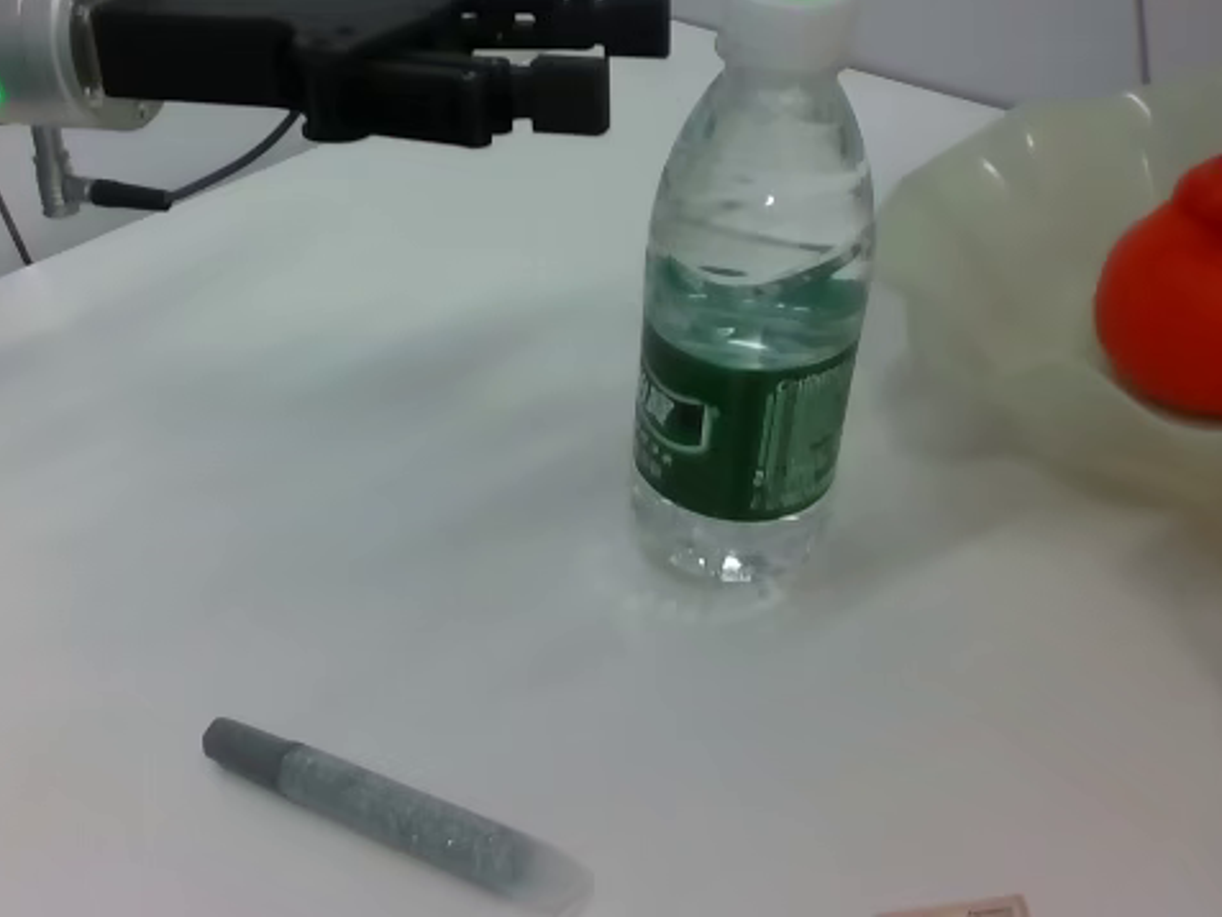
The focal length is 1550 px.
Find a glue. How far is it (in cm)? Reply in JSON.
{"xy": [388, 810], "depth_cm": 39.8}
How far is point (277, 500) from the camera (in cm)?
56.8
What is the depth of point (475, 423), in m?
0.579
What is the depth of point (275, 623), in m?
0.499
